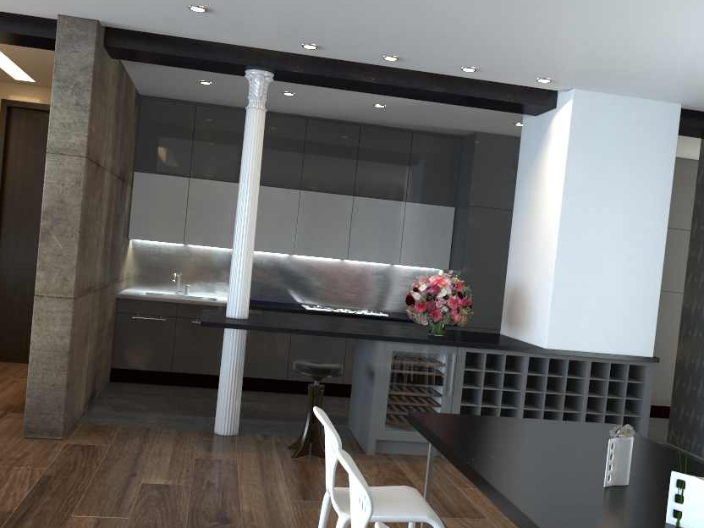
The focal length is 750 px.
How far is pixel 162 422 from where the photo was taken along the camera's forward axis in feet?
20.2

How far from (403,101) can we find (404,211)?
175 centimetres

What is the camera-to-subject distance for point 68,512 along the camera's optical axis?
13.1 ft

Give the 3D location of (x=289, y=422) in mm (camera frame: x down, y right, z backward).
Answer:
(1403, -550, -6600)

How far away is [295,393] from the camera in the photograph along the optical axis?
7.95 m

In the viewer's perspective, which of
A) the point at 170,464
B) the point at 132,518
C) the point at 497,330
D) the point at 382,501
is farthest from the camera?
the point at 497,330

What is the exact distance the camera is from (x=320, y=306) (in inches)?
327

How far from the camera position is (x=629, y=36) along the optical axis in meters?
4.57

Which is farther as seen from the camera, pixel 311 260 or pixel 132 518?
pixel 311 260

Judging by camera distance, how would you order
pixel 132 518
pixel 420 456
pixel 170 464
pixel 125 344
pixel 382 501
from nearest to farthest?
pixel 382 501 → pixel 132 518 → pixel 170 464 → pixel 420 456 → pixel 125 344

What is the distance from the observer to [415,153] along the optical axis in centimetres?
848

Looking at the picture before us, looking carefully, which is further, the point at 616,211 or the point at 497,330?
the point at 497,330

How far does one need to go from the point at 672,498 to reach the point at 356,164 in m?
6.27

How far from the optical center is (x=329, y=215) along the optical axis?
27.4 ft

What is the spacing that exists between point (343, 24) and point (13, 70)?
4464 mm

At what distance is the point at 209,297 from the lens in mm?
8319

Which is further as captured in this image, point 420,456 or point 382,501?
point 420,456

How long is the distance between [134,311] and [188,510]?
3.75 metres

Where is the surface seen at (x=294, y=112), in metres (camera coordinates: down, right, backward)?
(-1.63, -0.61, -8.10)

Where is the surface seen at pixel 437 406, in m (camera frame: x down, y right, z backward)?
(1.12, 0.67, -5.87)

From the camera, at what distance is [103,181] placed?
6.15m

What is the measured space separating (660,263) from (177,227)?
4.81 m

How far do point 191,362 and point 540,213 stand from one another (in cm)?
380
